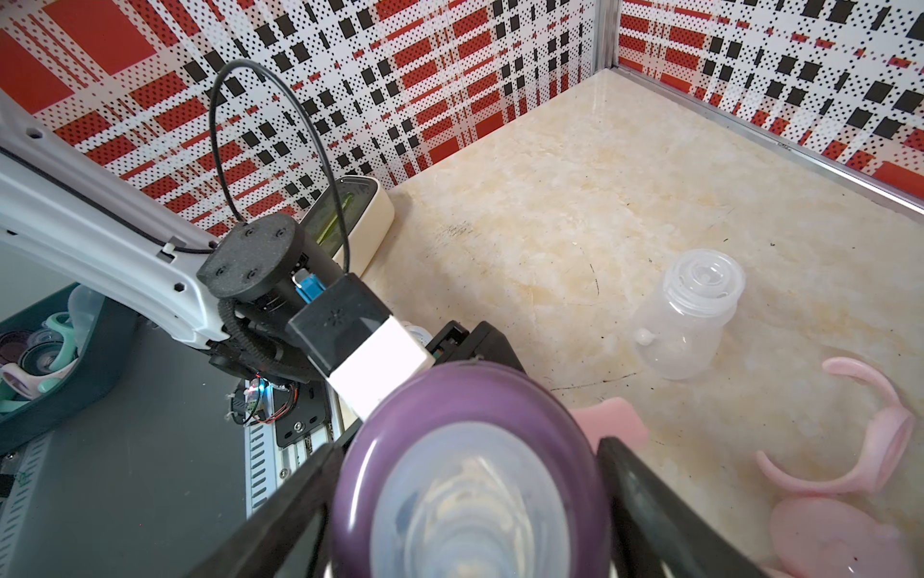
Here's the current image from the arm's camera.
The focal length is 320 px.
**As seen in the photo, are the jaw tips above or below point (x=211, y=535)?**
The jaw tips appear above point (x=211, y=535) in the photo.

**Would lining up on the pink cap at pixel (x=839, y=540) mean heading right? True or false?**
true

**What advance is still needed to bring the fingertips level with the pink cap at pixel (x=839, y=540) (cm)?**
The pink cap at pixel (x=839, y=540): 7.1 cm.

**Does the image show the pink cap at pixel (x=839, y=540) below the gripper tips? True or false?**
True.

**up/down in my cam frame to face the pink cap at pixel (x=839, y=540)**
Head down to aim at the pink cap at pixel (x=839, y=540).

